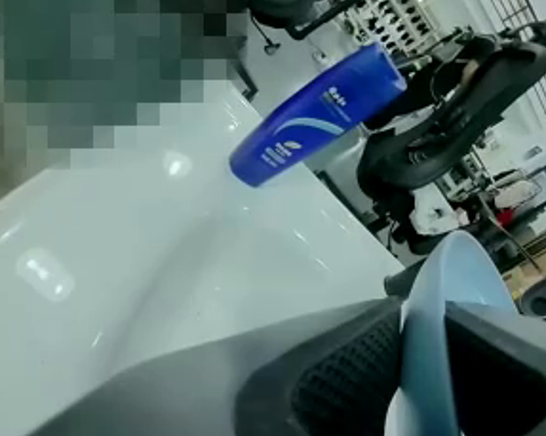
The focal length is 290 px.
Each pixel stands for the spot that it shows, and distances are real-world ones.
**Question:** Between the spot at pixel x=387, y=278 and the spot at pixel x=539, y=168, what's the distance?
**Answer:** That's roughly 6147 millimetres.

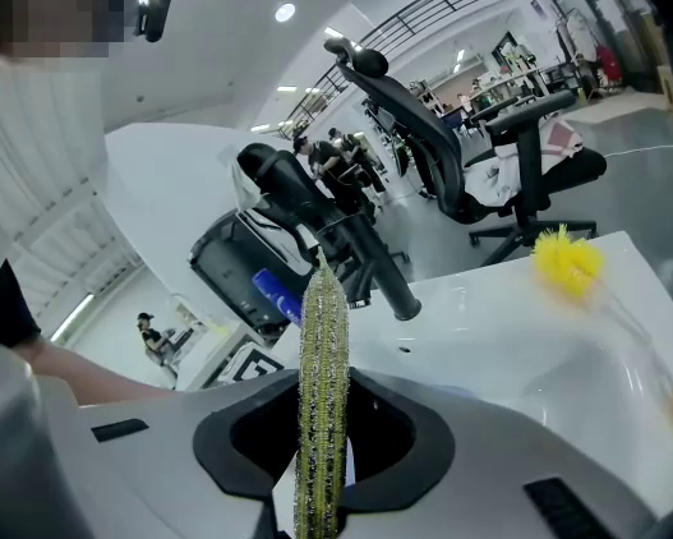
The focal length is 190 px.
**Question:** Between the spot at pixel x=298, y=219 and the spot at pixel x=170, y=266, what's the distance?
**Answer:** That's roughly 1256 millimetres.

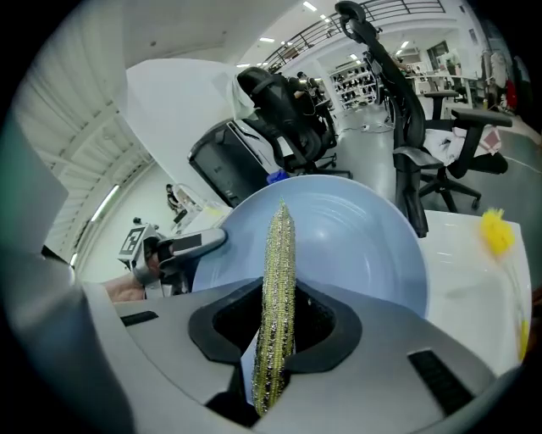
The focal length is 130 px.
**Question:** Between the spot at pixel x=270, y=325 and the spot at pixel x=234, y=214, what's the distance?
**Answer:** That's roughly 165 millimetres.

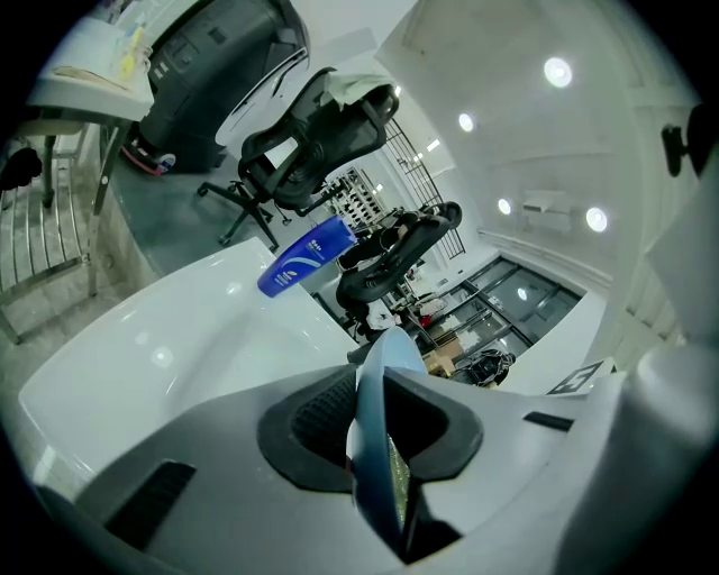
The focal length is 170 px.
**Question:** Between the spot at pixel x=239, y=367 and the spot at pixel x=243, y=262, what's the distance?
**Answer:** That's roughly 172 millimetres.

